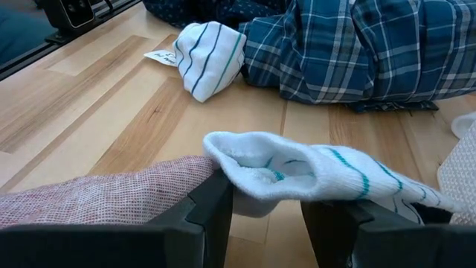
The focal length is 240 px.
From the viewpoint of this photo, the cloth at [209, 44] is 23.7 cm away.
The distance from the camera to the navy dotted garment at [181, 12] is 35.1 cm.
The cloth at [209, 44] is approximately 7.2 cm in width.
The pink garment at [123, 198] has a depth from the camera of 8.1 cm.
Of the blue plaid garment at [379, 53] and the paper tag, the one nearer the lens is the blue plaid garment.
